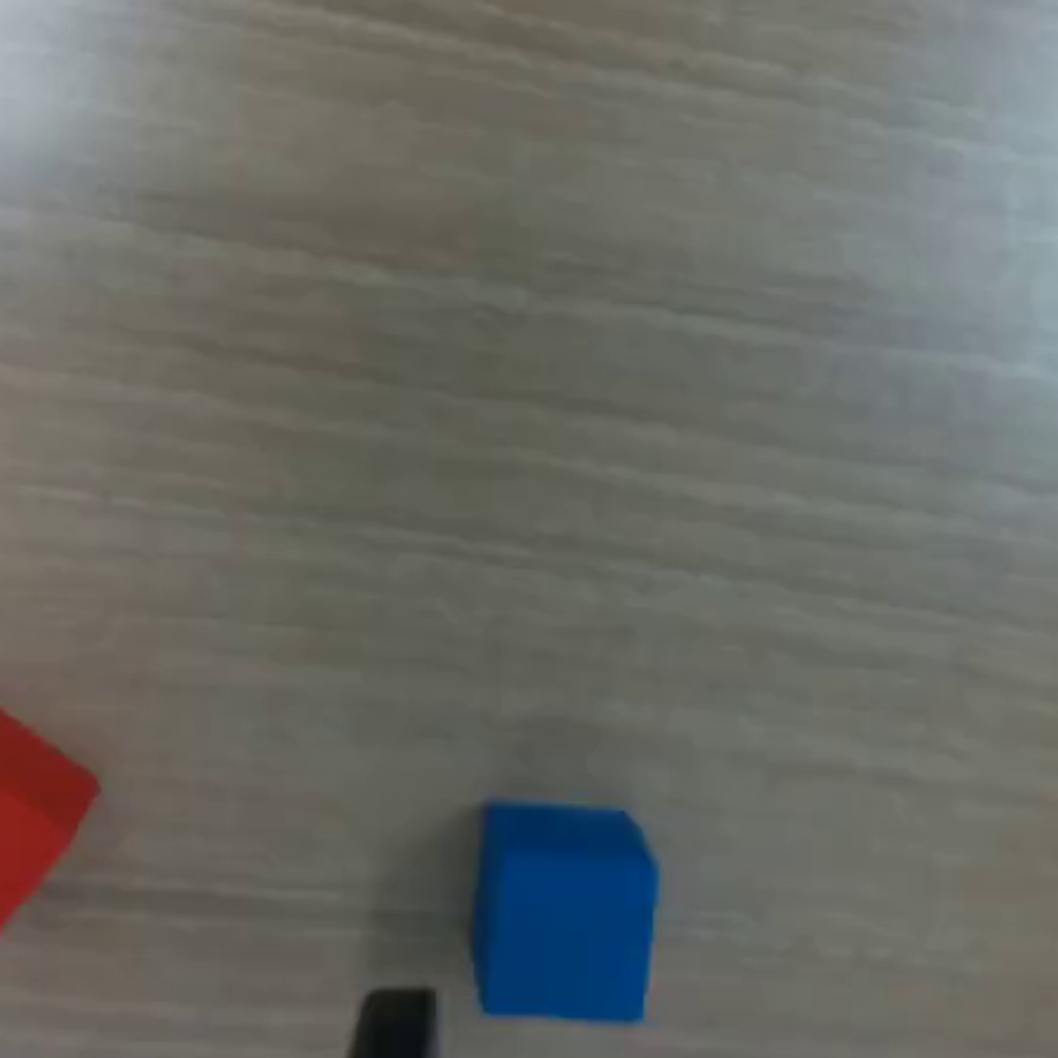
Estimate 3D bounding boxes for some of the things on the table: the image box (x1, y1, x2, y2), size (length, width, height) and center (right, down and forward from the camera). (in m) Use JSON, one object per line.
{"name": "blue cube", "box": [474, 801, 660, 1023], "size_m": [0.027, 0.026, 0.026], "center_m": [0.004, 0.060, 0.232]}

